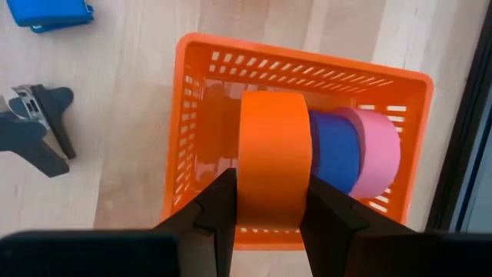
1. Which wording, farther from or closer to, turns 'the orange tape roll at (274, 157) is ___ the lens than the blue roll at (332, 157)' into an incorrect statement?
farther from
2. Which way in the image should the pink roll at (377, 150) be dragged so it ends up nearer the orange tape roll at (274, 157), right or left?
left
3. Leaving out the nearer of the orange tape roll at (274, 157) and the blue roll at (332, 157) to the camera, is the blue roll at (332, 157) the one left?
yes
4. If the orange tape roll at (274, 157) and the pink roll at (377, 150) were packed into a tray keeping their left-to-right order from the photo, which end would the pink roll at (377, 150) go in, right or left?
right
